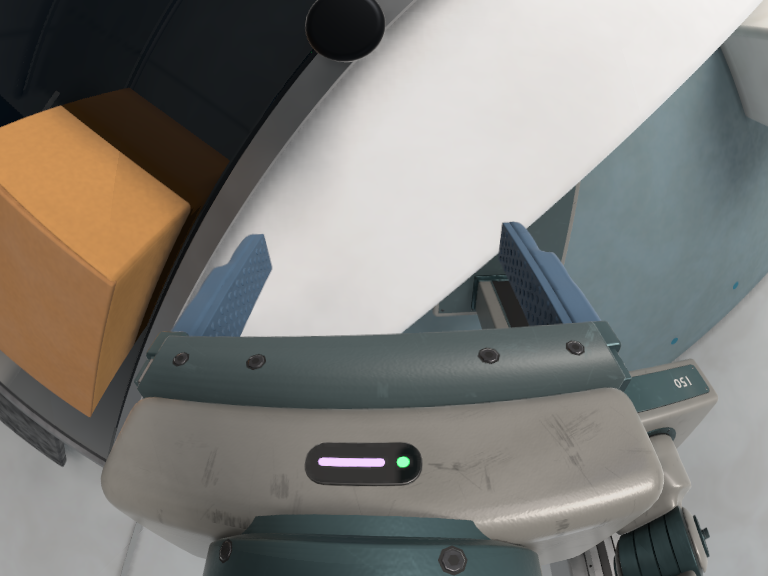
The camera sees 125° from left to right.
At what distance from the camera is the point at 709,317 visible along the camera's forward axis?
150.6 centimetres

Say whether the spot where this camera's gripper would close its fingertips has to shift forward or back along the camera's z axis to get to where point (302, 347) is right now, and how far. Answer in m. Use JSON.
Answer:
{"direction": "back", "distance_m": 0.086}

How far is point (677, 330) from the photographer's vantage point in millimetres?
1555

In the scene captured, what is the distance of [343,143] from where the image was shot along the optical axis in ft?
0.764

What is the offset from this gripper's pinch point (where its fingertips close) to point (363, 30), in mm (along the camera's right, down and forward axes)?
(-8, -91, -38)

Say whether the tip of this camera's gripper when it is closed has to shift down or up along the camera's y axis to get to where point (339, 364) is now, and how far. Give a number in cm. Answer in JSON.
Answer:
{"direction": "down", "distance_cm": 3.6}

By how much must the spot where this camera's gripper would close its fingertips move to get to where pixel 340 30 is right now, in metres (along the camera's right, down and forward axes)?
(-0.018, -0.092, -0.038)

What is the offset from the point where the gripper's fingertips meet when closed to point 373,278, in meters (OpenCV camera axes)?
(-0.008, 0.012, 0.136)

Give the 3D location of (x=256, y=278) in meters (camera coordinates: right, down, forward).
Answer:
(-0.056, -0.004, 0.147)

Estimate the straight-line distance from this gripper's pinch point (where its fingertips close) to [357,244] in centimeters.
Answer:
12.0

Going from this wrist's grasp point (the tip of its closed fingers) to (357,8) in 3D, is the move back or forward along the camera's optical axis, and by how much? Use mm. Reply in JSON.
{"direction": "back", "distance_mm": 44}

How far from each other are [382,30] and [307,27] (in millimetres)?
33

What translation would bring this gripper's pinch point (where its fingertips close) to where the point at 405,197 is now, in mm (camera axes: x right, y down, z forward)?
(17, -47, 94)

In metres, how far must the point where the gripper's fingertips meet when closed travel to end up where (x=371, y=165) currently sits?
0.105

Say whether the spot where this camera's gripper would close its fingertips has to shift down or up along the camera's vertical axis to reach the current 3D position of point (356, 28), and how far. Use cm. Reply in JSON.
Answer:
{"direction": "up", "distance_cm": 9.2}

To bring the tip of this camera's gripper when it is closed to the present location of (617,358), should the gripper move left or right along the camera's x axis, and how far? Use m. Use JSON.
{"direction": "right", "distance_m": 0.066}

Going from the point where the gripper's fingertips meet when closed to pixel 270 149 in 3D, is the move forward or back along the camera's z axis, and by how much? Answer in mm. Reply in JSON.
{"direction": "forward", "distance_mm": 48}

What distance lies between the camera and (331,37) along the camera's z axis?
0.126m

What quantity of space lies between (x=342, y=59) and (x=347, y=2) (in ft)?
0.090

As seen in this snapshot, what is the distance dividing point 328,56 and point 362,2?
29 mm
